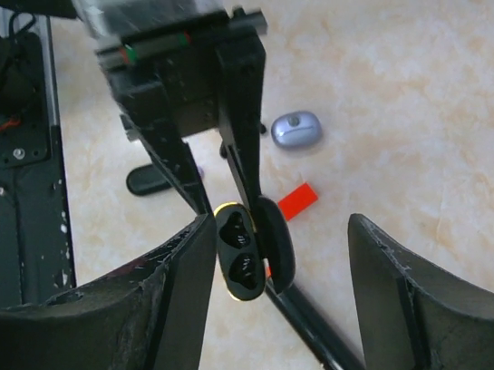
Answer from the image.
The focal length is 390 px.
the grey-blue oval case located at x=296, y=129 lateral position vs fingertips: Right by 1 cm.
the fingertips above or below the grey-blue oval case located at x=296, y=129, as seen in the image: Below.
